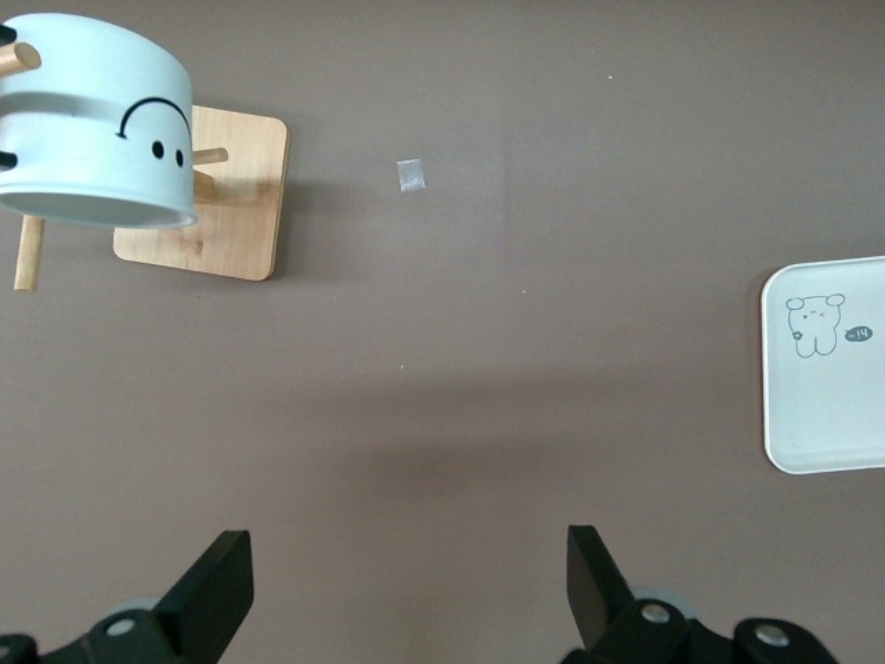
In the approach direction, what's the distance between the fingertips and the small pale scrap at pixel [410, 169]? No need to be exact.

About 0.39 meters.

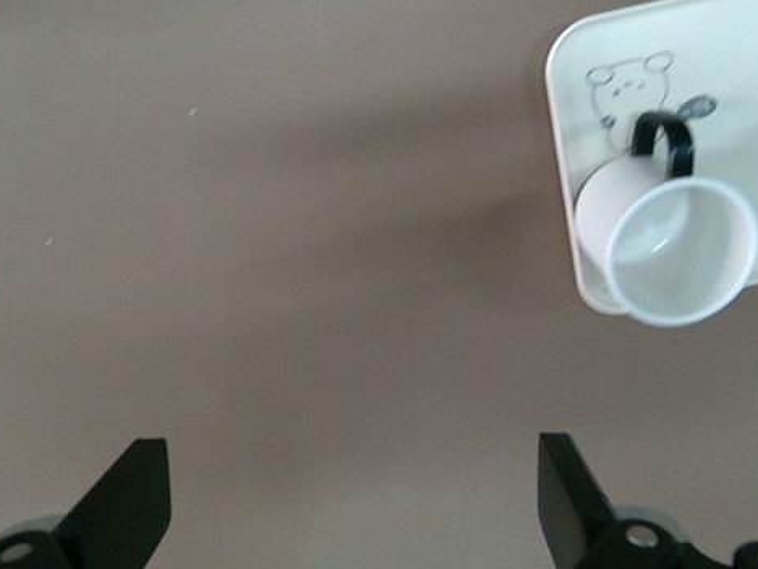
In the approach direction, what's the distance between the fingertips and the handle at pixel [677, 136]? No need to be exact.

About 0.22 meters.

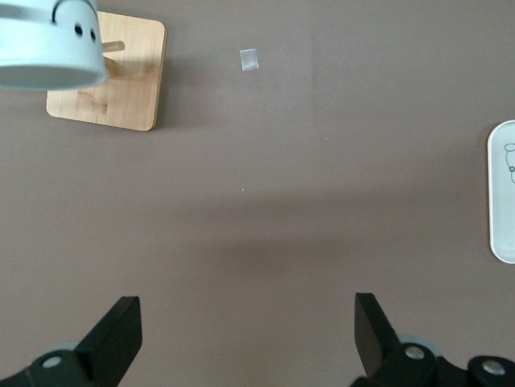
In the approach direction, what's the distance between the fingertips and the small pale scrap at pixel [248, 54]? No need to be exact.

About 0.38 meters.

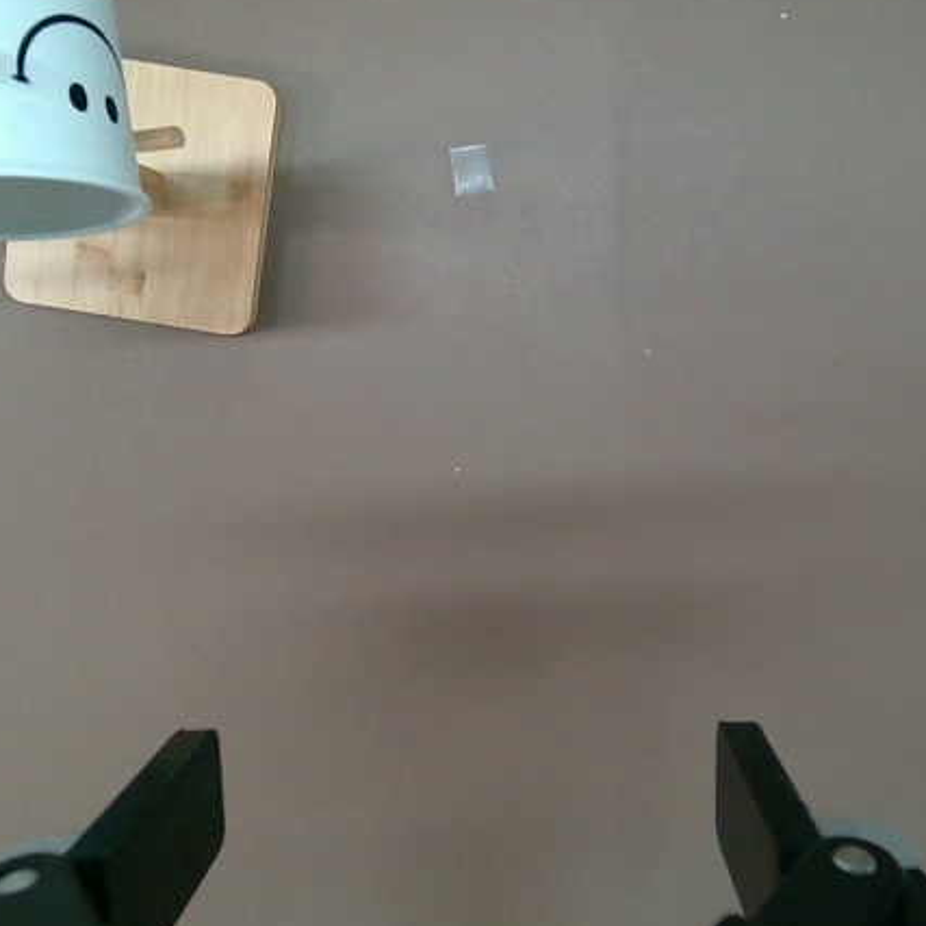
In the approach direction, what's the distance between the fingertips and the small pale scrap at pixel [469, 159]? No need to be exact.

About 0.39 meters.

